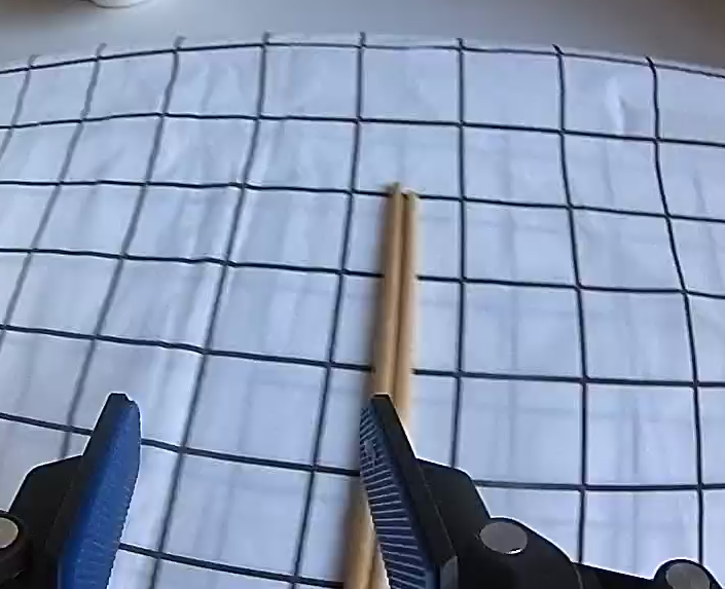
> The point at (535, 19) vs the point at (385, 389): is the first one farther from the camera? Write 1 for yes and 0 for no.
1
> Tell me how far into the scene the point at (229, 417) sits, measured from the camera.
Approximately 21.9 centimeters.
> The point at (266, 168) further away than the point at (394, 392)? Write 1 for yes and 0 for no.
1
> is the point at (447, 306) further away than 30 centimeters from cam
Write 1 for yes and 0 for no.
0
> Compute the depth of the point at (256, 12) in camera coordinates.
Approximately 33.8 centimeters.
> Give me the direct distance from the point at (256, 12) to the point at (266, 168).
Approximately 12.7 centimeters.
